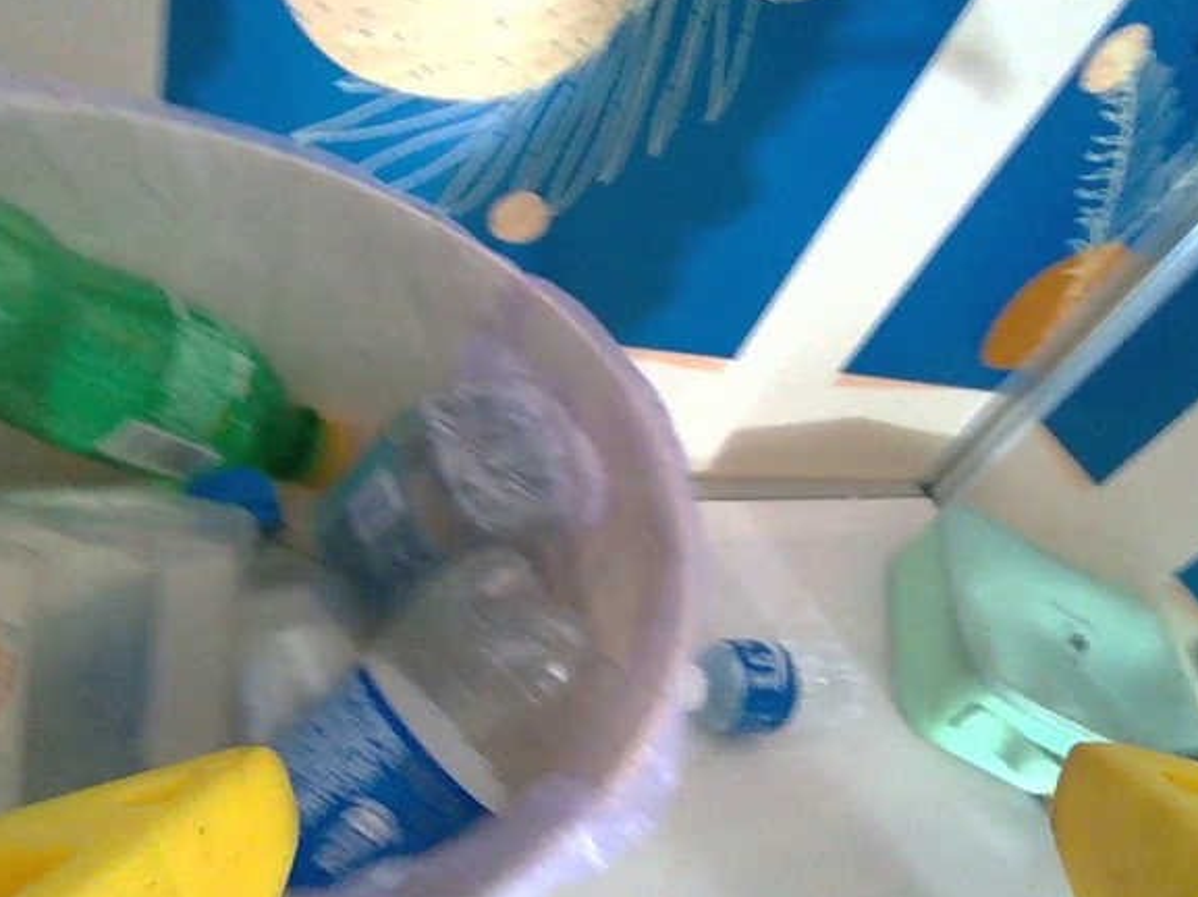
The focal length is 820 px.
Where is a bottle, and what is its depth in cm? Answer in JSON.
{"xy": [111, 370], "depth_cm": 23.8}
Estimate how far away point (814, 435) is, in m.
0.81
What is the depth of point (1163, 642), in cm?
75.6
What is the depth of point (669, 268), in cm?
57.1
